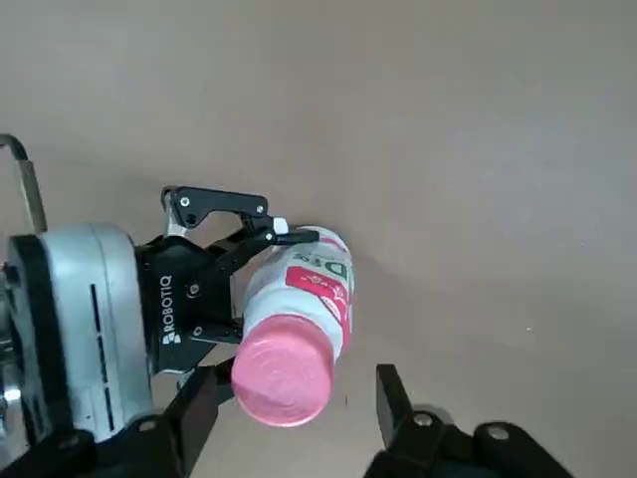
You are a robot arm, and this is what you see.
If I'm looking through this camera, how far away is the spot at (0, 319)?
~144 millimeters
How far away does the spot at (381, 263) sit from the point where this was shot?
~339 millimeters
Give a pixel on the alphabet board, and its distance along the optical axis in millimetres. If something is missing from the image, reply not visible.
not visible
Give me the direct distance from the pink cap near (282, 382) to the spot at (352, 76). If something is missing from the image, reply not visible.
~259 millimeters
